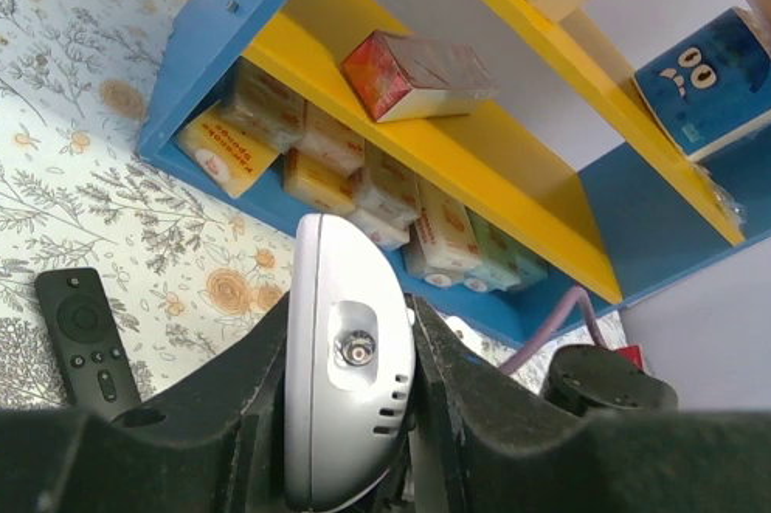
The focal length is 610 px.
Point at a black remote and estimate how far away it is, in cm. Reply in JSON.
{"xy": [89, 349], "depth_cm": 35.7}
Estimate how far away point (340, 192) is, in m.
0.570
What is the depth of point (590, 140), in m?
0.881
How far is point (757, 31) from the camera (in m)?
0.513
